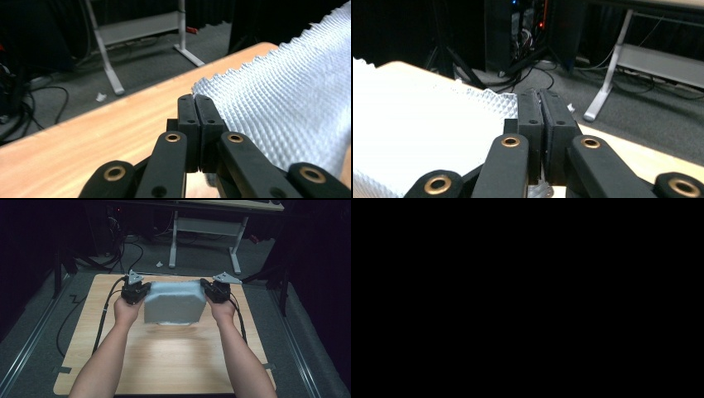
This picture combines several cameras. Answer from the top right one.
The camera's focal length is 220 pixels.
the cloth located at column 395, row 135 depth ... 0.14 metres
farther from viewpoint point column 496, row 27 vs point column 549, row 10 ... point column 549, row 10
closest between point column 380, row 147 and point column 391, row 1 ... point column 380, row 147
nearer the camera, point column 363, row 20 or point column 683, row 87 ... point column 363, row 20
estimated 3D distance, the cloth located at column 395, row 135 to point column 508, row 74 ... 1.56 metres
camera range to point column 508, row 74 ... 1.69 metres
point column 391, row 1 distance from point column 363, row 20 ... 0.18 metres
